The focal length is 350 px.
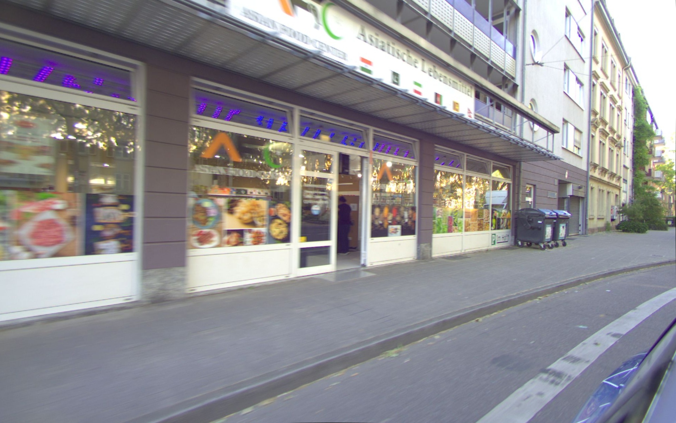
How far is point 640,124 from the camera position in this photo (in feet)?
119

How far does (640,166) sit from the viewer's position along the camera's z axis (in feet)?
120

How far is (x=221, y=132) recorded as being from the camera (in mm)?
5197

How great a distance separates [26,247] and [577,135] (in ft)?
77.2

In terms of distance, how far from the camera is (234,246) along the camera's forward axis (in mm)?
5406

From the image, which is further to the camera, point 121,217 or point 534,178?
point 534,178

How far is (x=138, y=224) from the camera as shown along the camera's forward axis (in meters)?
4.48

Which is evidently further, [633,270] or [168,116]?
[633,270]

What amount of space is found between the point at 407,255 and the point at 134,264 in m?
6.00

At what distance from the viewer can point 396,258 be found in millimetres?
8266

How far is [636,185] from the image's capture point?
36.4 metres

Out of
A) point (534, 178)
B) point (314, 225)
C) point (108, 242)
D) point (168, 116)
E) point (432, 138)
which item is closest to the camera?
point (108, 242)

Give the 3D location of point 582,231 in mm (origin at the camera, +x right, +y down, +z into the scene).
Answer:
(15321, 1405, 21542)

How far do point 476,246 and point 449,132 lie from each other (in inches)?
158

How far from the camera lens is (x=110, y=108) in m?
4.23

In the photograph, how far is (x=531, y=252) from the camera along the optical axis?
434 inches

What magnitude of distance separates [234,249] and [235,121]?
2339 millimetres

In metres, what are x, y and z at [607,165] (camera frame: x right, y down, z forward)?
(19.36, -2.84, 24.66)

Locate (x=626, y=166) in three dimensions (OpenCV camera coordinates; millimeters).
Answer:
(26514, -3559, 31624)

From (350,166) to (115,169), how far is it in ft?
21.8

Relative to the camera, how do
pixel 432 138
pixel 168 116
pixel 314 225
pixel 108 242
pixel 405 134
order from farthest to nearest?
pixel 314 225 → pixel 432 138 → pixel 405 134 → pixel 168 116 → pixel 108 242

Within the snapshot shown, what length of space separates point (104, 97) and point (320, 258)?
546 centimetres

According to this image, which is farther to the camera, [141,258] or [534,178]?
[534,178]
